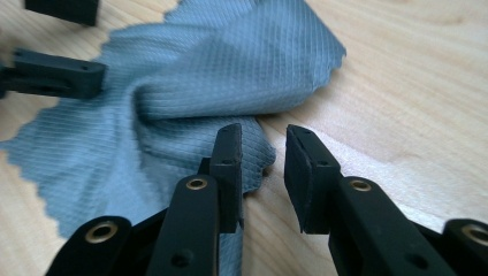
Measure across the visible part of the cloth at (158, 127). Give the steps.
Real size ≈ 17.7 cm
Endpoints: (45, 207), (318, 17)
Size in the image = √((318 - 45)² + (207 - 17)²) = 333 px
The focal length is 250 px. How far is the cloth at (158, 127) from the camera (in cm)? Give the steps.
Depth = focal length · real size / size in the image = 250 · 17.7 / 333 = 13.3 cm
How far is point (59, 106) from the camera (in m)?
0.151
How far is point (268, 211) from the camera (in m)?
0.115
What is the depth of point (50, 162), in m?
0.137
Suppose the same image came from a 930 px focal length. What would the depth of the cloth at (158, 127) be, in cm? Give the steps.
Depth = focal length · real size / size in the image = 930 · 17.7 / 333 = 49.4 cm
